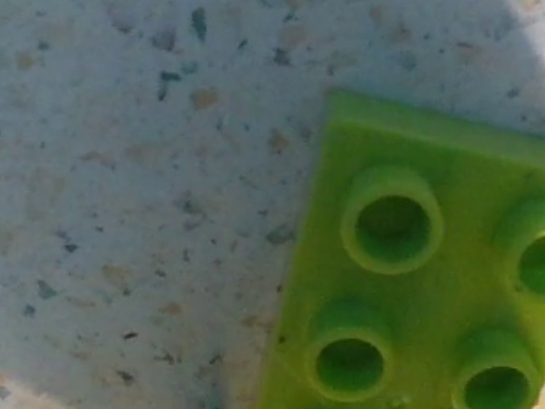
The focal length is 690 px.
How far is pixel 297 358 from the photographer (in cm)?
7.7

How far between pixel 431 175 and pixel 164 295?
0.119 ft

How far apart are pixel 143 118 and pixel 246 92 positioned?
0.011 metres

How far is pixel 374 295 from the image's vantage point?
0.236 feet

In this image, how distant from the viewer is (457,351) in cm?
7.4

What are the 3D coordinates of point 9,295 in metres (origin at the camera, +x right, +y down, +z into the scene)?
(-0.031, 0.011, 0.086)

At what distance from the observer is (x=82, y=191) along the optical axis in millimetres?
79

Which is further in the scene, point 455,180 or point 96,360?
point 96,360

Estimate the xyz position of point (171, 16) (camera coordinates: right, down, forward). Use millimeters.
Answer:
(-10, -19, 70)

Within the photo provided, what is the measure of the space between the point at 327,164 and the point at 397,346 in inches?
0.90

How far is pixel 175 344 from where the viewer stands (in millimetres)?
87

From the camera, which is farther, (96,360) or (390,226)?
(96,360)

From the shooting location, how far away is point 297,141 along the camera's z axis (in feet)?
0.245

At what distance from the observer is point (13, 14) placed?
71mm

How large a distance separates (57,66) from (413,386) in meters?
0.052

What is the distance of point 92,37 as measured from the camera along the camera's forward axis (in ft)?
0.235

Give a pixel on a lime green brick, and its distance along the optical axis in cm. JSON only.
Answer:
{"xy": [424, 358], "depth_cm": 7.5}
